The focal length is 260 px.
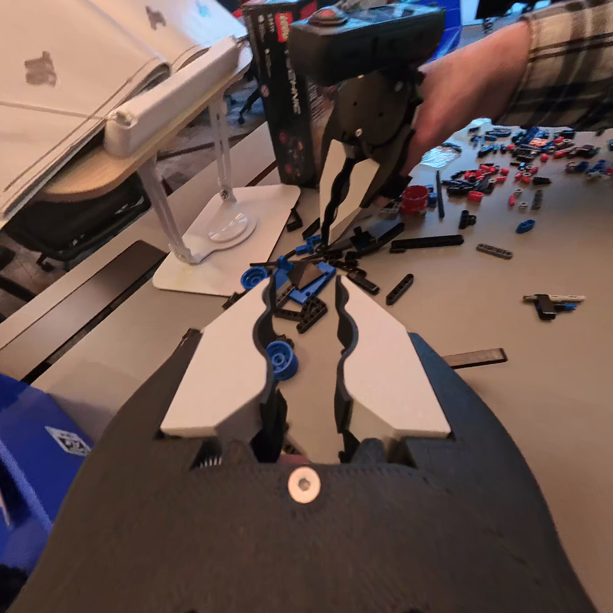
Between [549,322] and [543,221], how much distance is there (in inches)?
4.97

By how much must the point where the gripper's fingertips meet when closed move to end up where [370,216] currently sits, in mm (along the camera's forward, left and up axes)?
(180, -83, 101)

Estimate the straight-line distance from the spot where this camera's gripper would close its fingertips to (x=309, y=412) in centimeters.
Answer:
11.9

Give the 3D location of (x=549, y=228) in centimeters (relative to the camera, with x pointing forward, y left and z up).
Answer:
(25.7, -24.3, 7.8)

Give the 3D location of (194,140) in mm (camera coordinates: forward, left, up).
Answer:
(2850, 1244, 1842)

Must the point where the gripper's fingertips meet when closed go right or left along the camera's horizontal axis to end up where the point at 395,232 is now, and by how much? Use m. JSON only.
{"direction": "right", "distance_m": 0.103}

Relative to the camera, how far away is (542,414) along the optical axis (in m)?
0.17

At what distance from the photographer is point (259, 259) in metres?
0.33

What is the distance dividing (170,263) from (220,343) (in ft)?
1.09

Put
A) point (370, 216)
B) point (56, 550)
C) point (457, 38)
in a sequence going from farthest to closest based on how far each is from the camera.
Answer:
1. point (457, 38)
2. point (370, 216)
3. point (56, 550)

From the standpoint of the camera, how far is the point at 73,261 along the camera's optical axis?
6.154 feet

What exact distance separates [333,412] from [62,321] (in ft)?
1.30

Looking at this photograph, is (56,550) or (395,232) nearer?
(56,550)

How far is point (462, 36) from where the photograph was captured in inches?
78.29

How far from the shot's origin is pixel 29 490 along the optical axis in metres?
0.12

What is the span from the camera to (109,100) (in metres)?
0.18

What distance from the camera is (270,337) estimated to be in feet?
0.36

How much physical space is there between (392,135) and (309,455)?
26.1cm

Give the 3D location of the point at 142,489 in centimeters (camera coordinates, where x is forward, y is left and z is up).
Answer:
(5.2, 3.3, -3.7)

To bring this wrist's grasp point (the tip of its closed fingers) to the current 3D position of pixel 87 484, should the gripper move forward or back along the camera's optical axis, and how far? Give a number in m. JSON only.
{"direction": "back", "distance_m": 0.099}

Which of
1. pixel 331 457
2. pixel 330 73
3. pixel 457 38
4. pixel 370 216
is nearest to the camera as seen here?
pixel 330 73

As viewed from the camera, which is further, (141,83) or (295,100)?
(295,100)

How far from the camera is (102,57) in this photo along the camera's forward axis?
189 mm

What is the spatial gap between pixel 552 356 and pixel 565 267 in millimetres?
94

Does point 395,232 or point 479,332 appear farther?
point 395,232

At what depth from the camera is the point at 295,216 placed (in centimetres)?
35.6

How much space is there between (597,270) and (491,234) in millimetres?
87
